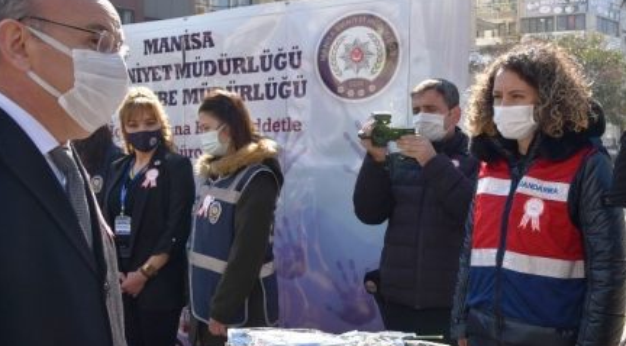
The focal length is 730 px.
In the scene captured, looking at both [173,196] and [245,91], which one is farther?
[245,91]

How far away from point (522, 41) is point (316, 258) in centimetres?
207

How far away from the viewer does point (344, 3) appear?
4.33 meters

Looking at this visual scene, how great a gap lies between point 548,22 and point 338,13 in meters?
55.9

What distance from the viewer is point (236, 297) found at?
3.62 metres

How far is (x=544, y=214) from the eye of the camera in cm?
252

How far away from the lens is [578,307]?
2.51 metres

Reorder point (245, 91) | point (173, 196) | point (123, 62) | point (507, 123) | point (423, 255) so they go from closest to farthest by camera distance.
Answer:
1. point (123, 62)
2. point (507, 123)
3. point (423, 255)
4. point (173, 196)
5. point (245, 91)

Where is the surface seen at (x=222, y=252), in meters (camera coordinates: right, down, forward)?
(-0.46, 0.41, 3.79)

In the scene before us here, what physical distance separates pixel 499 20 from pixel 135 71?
54681 millimetres

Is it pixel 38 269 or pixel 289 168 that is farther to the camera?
pixel 289 168

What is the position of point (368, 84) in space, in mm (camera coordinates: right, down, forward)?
(323, -508, 4215)

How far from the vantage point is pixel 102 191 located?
14.4 ft

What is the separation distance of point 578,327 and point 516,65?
99cm

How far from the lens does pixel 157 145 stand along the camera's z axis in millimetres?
4121

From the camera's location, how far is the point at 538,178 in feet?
8.43

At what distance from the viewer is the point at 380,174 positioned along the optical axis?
3551mm

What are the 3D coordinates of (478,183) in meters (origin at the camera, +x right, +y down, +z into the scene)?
(0.65, 0.04, 2.83)

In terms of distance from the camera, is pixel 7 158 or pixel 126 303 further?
pixel 126 303

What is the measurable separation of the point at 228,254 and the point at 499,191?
161 centimetres

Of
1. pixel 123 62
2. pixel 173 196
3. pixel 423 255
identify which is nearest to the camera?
pixel 123 62

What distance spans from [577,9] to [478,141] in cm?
5698

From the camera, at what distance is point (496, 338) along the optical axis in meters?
2.52
